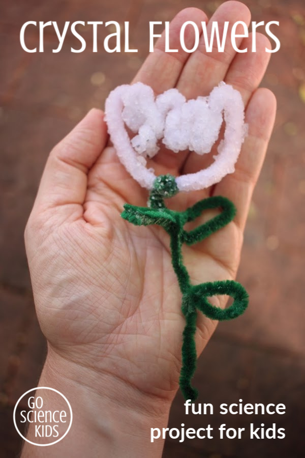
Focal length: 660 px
Q: How far is the white crystal cluster from where the picture was taken?
A: around 12.2 inches
Q: Let me know how far beyond the fuzzy green chenille wire at (185, 286) the surface at (5, 388) sits along the viewing direction.
A: around 3.7 inches
Q: whether the surface at (58, 180) is farther from the viewer than the surface at (237, 368)
Return a boolean.
A: false
Q: Guess how far the surface at (170, 130) is from the lens.
A: around 12.1 inches
